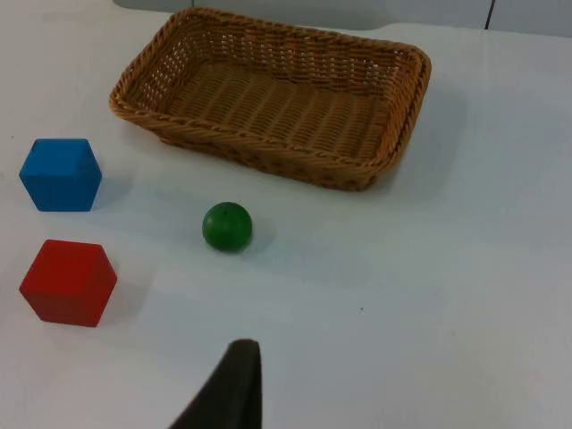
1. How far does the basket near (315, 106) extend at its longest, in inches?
About 11.9 inches, I think.
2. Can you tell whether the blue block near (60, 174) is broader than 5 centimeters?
Yes
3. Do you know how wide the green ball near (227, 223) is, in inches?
That'd be about 1.7 inches.
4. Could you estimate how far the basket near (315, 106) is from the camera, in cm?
It's 60.3 centimeters away.
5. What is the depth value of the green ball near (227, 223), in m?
Roughly 0.463 meters from the viewpoint.
